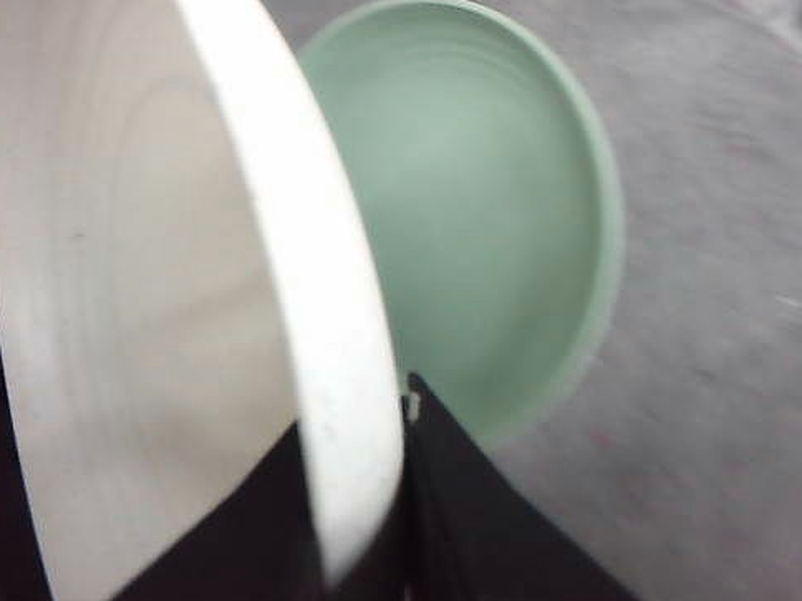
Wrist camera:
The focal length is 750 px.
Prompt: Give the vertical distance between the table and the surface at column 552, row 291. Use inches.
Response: Relative to the table, the height of the surface at column 552, row 291 is 4.8 in.

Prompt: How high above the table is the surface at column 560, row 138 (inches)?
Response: Measured up from the table, the surface at column 560, row 138 is at 6.5 in.

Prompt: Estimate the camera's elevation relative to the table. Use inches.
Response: The camera is 13.9 in above the table.

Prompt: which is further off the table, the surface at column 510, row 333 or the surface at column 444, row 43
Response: Of the surface at column 510, row 333 and the surface at column 444, row 43, the surface at column 444, row 43 is higher.

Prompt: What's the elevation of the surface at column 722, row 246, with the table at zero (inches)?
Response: Relative to the table, the height of the surface at column 722, row 246 is 0.0 in.

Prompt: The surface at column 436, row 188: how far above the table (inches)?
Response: The surface at column 436, row 188 is 4.2 in above the table.

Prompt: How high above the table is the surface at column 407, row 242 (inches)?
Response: Relative to the table, the height of the surface at column 407, row 242 is 3.1 in.

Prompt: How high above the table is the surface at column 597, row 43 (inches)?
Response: Relative to the table, the height of the surface at column 597, row 43 is 0.0 in.

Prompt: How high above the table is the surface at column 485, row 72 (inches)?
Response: Relative to the table, the height of the surface at column 485, row 72 is 6.3 in.

